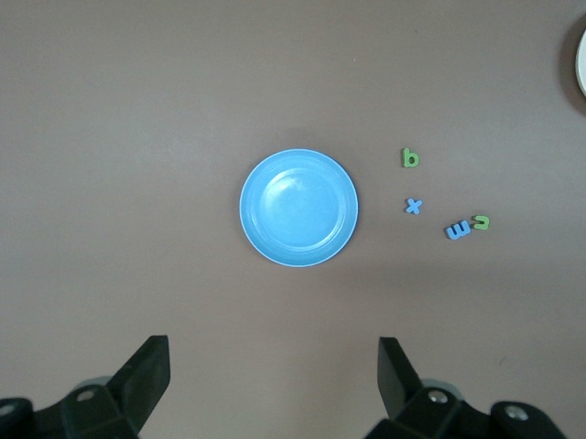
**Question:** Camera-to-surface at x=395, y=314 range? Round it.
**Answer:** about 25 inches

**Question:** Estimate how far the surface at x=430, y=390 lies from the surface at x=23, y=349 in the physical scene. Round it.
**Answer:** about 32 inches

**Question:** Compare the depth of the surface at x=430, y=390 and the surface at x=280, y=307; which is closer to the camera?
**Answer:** the surface at x=430, y=390

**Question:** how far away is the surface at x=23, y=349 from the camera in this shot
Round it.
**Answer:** about 26 inches

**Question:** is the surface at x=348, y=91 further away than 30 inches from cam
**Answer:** no

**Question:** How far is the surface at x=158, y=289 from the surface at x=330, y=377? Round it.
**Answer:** about 14 inches

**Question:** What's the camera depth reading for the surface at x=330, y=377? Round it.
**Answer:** about 26 inches

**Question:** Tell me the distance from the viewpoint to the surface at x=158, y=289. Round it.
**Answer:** about 25 inches

